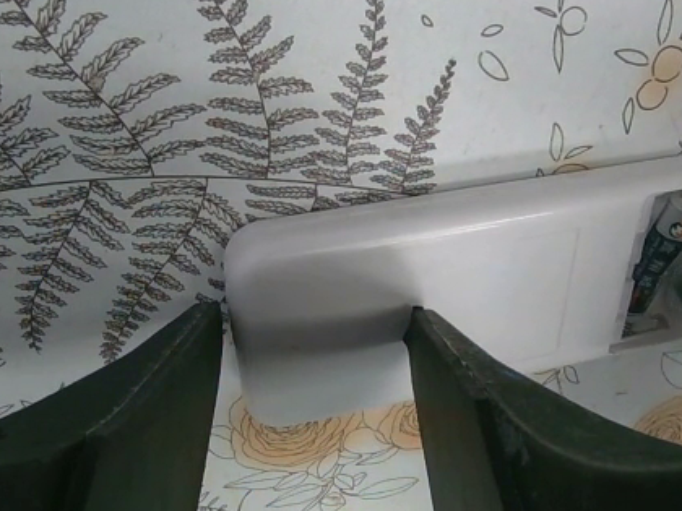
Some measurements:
For the remote control at <461, 274> versus the surface at <241, 38>, closer to the camera is the surface at <241, 38>.
The camera is separated from the surface at <593, 276> by 16 cm.
The estimated distance from the remote control at <461, 274> to the surface at <593, 276> is 4 cm.
